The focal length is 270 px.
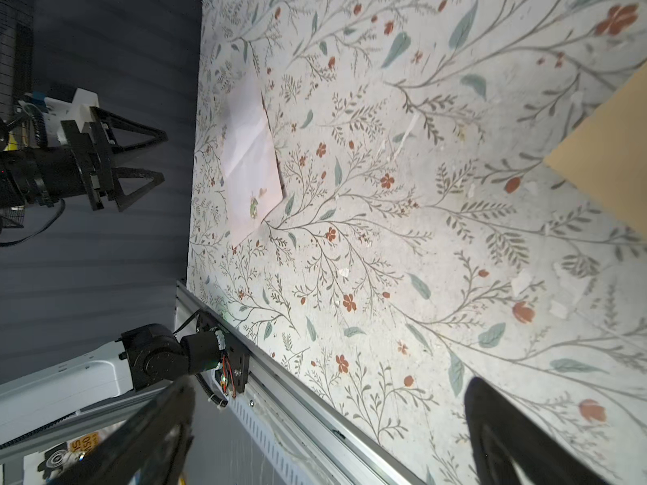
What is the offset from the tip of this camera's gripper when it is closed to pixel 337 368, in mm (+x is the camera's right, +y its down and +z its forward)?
(14, 81, 206)

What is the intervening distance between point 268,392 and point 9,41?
61.8 centimetres

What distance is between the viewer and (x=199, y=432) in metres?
0.60

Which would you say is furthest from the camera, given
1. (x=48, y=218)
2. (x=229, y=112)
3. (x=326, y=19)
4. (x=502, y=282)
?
(x=48, y=218)

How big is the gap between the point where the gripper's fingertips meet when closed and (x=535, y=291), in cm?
15.7

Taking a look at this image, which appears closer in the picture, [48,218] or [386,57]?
[386,57]

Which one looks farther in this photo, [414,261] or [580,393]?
[414,261]

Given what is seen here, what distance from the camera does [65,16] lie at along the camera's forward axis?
53.5cm

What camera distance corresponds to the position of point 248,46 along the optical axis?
46.0cm

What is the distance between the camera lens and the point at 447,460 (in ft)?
0.70

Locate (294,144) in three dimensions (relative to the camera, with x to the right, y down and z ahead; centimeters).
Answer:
(-4.0, -12.4, 36.4)

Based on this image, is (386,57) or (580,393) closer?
(580,393)

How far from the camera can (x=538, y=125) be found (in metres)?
0.17

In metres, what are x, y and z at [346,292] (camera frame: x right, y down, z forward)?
(0.024, 0.050, 0.294)

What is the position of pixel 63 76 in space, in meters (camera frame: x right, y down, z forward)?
(-0.513, -0.308, 0.544)

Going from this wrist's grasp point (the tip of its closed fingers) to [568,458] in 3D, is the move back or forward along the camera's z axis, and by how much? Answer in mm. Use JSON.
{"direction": "back", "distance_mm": 34}

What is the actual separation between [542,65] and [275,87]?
330mm

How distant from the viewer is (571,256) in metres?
0.16

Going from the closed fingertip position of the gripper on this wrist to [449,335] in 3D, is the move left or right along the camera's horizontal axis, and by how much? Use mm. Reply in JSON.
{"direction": "right", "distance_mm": 98}

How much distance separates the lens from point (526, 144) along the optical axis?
17.6 cm

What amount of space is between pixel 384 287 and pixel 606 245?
0.505ft

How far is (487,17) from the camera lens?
7.58 inches

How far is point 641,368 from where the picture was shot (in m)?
0.14

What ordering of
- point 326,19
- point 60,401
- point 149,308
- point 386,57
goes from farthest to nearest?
point 149,308
point 60,401
point 326,19
point 386,57

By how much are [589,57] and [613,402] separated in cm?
18.4

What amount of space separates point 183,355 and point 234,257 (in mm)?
165

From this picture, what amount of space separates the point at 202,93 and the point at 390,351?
64.5 centimetres
